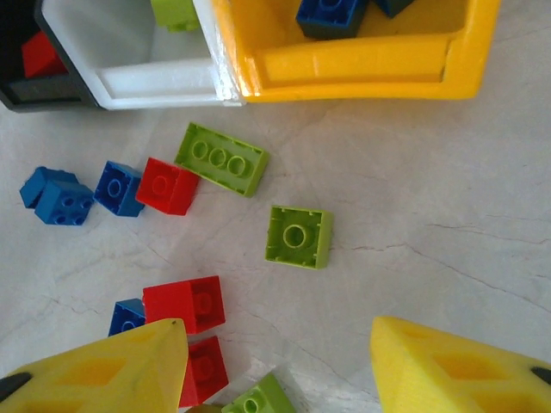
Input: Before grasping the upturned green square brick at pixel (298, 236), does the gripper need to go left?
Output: No.
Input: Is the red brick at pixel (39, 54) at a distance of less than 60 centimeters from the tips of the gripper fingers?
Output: Yes.
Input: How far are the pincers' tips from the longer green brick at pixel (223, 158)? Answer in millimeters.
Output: Close to 155 millimeters.
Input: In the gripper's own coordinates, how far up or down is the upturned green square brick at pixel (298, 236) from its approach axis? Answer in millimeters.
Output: The up/down offset of the upturned green square brick at pixel (298, 236) from the tool axis, in gripper coordinates, is 28 millimeters down.
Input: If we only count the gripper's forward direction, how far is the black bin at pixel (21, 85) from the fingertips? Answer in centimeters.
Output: Something like 22.2 centimeters.
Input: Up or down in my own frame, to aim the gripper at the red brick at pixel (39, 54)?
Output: In gripper coordinates, the vertical direction toward the red brick at pixel (39, 54) is up.
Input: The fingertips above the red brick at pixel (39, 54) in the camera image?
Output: No.
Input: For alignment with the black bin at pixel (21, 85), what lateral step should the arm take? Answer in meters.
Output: Roughly 0.207 meters to the left for the black bin at pixel (21, 85).
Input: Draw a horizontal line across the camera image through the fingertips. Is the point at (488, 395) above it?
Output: No.
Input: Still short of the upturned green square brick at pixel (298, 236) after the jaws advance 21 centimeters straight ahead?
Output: No.
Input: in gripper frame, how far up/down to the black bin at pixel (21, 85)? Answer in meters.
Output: In the gripper's own frame, the vertical correction needed to align with the black bin at pixel (21, 85) is 0.041 meters up.
